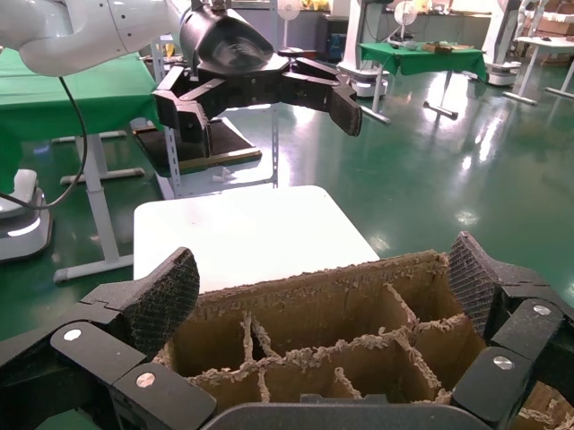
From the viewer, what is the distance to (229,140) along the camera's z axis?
2.122 metres

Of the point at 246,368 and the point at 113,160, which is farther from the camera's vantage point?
the point at 113,160

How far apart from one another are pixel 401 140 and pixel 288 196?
8.347ft

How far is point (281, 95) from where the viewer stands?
327mm

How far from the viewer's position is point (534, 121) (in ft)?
12.912

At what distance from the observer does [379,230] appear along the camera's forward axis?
2298mm

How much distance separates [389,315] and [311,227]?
590 millimetres

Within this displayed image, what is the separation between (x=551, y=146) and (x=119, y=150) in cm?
361.3

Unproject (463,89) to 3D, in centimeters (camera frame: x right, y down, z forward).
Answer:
(224.4, -160.3, 492.4)

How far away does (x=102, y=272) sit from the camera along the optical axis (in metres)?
1.744

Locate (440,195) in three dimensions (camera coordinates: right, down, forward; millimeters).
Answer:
(1056, -132, 2660)

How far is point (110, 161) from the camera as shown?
2.681 metres

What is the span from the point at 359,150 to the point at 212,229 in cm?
240.2

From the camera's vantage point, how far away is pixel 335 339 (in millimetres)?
537

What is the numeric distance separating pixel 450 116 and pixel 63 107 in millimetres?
3728

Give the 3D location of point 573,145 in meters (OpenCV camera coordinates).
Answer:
(2.589, -0.628, 3.455)

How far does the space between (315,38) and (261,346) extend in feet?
20.455

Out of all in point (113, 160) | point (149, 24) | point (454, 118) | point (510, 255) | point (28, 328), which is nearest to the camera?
point (149, 24)

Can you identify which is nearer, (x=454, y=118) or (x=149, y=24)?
(x=149, y=24)

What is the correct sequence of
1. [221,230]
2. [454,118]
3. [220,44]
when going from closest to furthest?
[220,44], [221,230], [454,118]

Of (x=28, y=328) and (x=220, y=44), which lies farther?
(x=28, y=328)

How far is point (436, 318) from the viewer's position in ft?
1.783

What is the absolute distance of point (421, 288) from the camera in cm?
54.4
